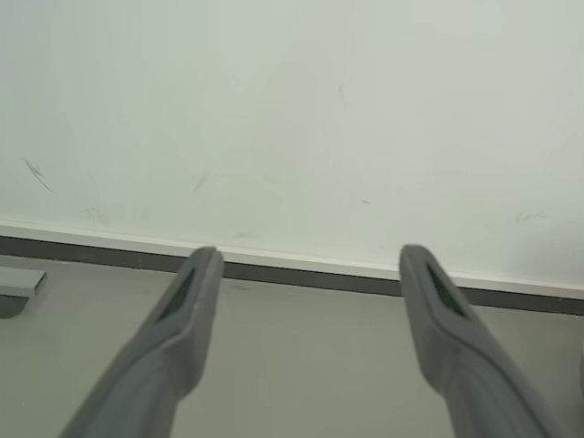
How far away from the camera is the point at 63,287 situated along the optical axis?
75.2 cm

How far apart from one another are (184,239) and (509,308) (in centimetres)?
64.0

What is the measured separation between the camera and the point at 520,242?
0.783 meters

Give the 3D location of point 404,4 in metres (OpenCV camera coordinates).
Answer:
(0.149, -0.283, 0.581)

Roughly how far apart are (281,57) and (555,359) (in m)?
0.689

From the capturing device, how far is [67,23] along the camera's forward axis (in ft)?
1.960

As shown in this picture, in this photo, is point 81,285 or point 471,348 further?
point 81,285

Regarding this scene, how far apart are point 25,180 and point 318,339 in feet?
1.798

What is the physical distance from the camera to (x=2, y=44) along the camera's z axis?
0.612 meters

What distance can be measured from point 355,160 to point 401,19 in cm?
21.3

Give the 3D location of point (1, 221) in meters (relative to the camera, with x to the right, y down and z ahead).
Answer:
(-0.499, 0.005, 0.758)

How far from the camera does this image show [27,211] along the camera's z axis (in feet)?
2.478

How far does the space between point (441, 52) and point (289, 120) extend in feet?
0.765

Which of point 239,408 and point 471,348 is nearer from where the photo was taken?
point 471,348

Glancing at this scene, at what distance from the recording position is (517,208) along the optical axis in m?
0.745

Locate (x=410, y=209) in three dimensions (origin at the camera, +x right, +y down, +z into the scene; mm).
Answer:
(201, -17, 748)

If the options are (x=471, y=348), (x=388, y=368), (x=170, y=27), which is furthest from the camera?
(x=388, y=368)

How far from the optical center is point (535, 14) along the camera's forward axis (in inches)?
22.95

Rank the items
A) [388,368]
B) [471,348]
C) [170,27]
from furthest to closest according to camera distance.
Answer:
[388,368]
[170,27]
[471,348]

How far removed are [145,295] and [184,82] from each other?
36.3 centimetres

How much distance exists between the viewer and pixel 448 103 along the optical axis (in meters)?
0.650

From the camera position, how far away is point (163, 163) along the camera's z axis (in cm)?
70.7
